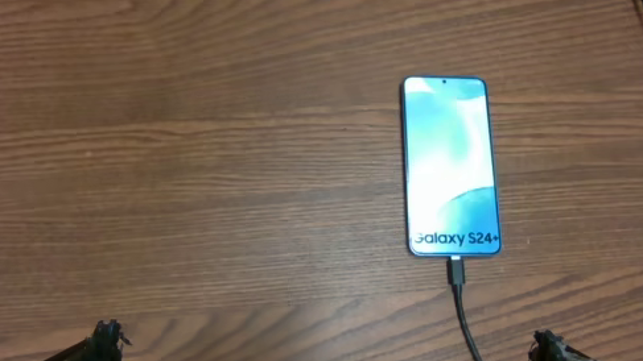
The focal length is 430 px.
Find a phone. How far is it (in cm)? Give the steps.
Pixel: (449, 148)
Edge pixels: (447, 76), (455, 254)
Size in the image = √((455 − 447)² + (254 − 76)²) = 178 px
Physical size ≈ 15.6 cm
Distance from the camera = focal length × physical size / size in the image = 430 × 15.6 / 178 = 37.7 cm
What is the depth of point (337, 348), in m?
0.33
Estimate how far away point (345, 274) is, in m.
0.34
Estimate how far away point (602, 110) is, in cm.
38.9
